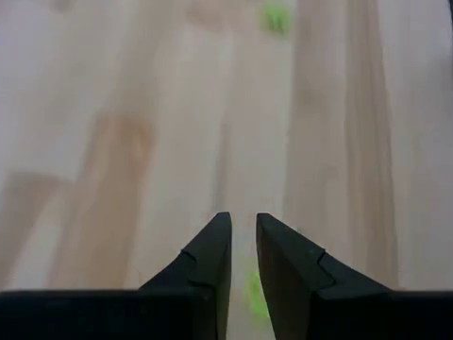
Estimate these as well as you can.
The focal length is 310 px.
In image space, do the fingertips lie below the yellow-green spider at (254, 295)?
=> no
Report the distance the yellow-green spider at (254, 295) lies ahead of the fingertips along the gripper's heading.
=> 49 millimeters
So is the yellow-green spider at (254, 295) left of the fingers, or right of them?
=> right
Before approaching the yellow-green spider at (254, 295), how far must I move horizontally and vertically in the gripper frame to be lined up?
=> right: 12 millimeters; down: 75 millimeters
